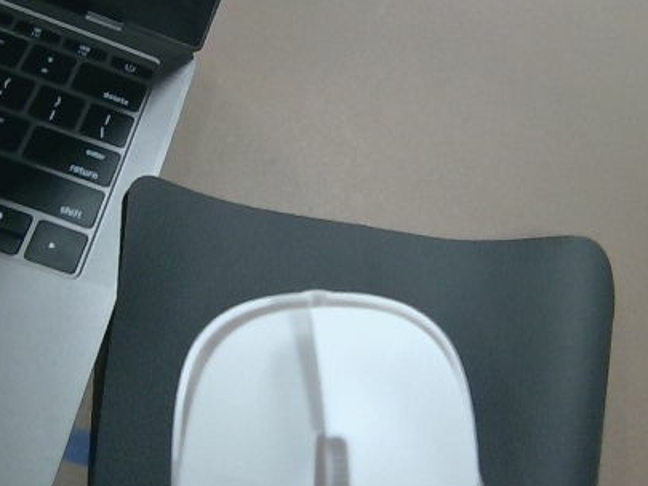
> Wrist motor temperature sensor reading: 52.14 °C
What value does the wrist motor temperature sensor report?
The wrist motor temperature sensor reports 52.14 °C.
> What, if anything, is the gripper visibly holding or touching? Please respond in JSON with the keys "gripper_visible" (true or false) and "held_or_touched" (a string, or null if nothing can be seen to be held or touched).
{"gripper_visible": false, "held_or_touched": null}
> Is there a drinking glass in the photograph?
No, there is no drinking glass in the photograph.
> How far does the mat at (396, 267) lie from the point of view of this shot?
29.8 cm.
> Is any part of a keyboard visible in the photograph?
Yes, part of a keyboard is visible.
